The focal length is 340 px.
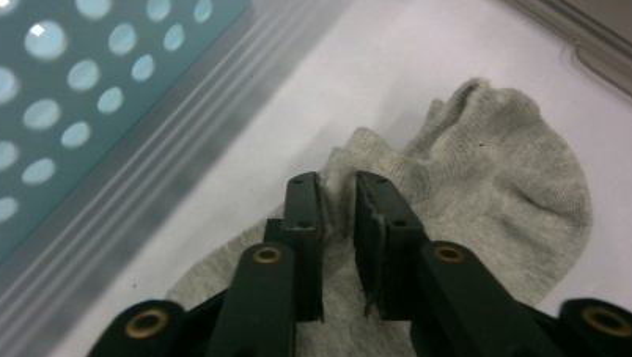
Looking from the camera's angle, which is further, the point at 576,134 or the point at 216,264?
the point at 576,134

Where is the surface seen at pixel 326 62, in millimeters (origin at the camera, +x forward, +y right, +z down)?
(142, 4, -49)

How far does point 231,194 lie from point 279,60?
59mm

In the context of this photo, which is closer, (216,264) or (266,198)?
(216,264)

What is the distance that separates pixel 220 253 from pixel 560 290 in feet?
0.354

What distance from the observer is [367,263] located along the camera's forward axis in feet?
0.279

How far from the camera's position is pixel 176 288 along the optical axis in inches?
4.00

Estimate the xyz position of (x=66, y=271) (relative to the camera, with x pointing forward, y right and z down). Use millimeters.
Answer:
(115, -86, 32)

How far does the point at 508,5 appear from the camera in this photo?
155 millimetres

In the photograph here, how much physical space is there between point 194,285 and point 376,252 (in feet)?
0.182

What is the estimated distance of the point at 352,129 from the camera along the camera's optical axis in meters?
0.136

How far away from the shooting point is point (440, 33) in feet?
0.489

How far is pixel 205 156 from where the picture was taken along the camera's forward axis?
0.129 metres

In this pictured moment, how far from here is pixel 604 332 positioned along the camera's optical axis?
0.051m

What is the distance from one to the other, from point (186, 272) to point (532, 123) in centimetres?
12.3

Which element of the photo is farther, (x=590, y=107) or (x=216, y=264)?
(x=590, y=107)

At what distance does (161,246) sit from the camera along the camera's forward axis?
4.73 inches
